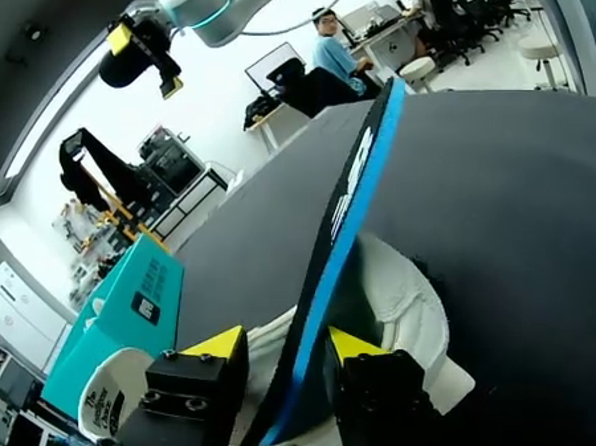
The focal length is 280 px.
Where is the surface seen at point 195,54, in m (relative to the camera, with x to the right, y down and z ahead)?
(-1.097, -1.834, 2.496)

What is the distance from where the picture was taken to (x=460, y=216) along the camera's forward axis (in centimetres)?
23.2

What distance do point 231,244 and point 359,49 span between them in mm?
2872

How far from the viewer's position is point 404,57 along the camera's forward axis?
2.787 metres

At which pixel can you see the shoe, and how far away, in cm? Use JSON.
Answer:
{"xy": [415, 310], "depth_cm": 11.6}

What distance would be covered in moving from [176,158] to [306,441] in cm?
269.4

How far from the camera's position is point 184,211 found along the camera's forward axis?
9.722 feet

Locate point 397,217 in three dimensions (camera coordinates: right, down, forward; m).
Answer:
(0.110, -0.006, 0.294)

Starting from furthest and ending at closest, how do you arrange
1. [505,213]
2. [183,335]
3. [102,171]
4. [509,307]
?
[102,171], [183,335], [505,213], [509,307]

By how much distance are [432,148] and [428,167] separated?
0.136 feet

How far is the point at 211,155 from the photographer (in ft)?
9.453

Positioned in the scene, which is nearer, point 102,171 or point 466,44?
point 102,171

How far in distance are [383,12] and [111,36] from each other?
3683 millimetres

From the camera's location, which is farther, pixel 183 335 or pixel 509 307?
pixel 183 335

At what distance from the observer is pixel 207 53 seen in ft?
8.301

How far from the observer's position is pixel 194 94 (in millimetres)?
2630

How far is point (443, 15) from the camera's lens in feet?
7.060

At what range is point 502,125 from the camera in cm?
26.4

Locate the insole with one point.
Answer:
[348,203]
